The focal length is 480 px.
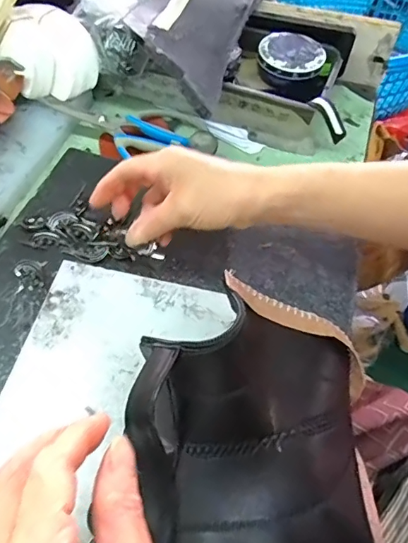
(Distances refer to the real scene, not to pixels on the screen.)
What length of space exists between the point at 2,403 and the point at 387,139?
1.611 ft

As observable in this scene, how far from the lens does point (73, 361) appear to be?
0.33m

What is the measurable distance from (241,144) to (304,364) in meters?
0.28

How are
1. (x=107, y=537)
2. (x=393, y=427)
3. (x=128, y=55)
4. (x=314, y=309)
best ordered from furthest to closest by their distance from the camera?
(x=128, y=55) > (x=393, y=427) > (x=314, y=309) > (x=107, y=537)

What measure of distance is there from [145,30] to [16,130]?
0.17 metres

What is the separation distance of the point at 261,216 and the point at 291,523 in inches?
7.36

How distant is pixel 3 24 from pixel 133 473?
19.99 inches

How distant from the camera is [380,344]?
119.7 centimetres

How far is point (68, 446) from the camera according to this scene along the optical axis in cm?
19.3

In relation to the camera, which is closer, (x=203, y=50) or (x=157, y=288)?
(x=157, y=288)

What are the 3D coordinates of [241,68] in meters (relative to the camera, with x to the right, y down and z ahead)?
(0.045, -0.237, 0.539)

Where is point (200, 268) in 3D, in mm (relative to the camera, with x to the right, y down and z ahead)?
(-4, -3, 408)

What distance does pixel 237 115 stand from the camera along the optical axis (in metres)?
0.53

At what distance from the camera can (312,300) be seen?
39.7 cm

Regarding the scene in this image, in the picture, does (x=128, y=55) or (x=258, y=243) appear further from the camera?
(x=128, y=55)

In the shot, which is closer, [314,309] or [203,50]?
[314,309]

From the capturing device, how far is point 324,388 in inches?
13.67

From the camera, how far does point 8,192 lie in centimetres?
44.8

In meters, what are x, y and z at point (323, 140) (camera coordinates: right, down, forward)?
(0.132, -0.146, 0.525)

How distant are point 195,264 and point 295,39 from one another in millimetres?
307

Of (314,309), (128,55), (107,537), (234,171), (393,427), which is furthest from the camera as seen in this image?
(128,55)

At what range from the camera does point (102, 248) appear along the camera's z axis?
412 millimetres

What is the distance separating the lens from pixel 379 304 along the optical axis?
122.8 centimetres
